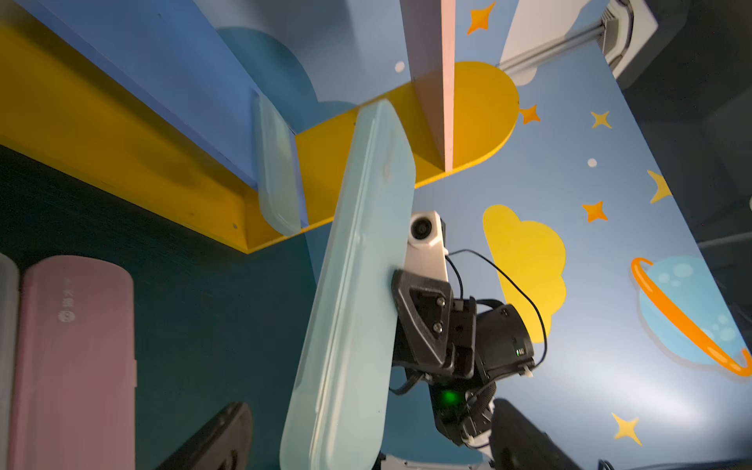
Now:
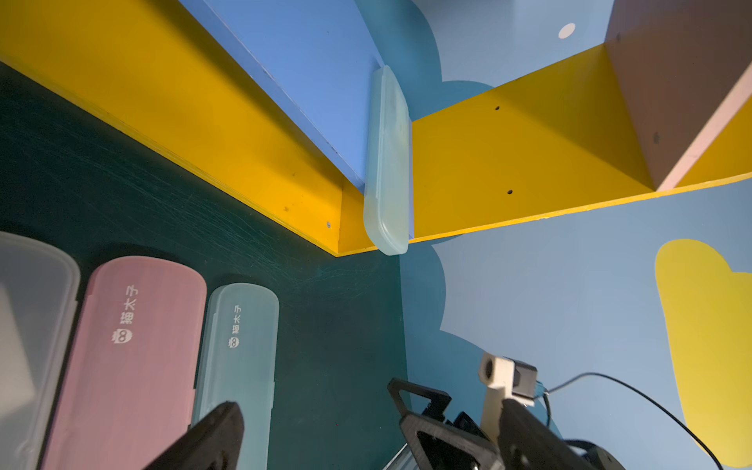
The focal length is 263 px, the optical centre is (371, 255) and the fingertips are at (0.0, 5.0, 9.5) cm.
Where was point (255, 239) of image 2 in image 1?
[166, 241]
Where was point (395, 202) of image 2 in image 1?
[285, 195]
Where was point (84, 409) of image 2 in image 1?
[39, 375]
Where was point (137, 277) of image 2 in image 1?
[71, 271]
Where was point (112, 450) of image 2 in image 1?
[71, 407]
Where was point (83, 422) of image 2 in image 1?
[41, 385]
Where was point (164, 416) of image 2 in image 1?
[112, 380]
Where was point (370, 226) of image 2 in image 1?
[267, 215]
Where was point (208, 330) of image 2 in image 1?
[138, 316]
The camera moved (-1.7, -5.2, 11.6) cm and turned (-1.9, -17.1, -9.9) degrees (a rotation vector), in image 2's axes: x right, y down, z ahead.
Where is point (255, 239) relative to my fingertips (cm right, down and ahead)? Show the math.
In image 1: (166, 241)
Lens distortion: small
Corrected for the turn = (166, 241) rotated by (1.9, 17.1, 9.9) degrees = (275, 211)
Shift in y = 211 - 239 = -28 px
Pixels from centre = 211 - 255 = -44 px
Depth = (focal length * move down - pixels from centre * move ahead) / shift = (263 * (-5.2) - (-44) * 11.6) / (-28) = (-1367.6 - (-510.4)) / (-28) = -857.2 / (-28) = 30.6 cm
Right of the camera = (x - centre x) * depth / focal length = (255 - 371) * 30.6 / 263 = -13.5 cm
Down from the camera = (y - centre y) * depth / focal length = (239 - 255) * 30.6 / 263 = -1.9 cm
From the fingertips = (right, down, depth) - fingertips = (-13.5, -1.9, 30.6) - (0.0, 5.0, 9.5) = (-13.5, -6.9, 21.1) cm
Is that point where the fingertips would close? no
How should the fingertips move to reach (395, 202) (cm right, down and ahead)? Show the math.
In image 1: (285, 195)
Lens distortion: small, but non-square pixels can throw off triangulation
Estimated depth ~ 28.1 cm
Right of the camera ~ 2.6 cm
Down from the camera ~ -5.3 cm
From the fingertips = (right, down, depth) - fingertips = (2.6, -5.3, 28.1) - (0.0, 5.0, 9.5) = (2.6, -10.3, 18.6) cm
Is that point where the fingertips would close? no
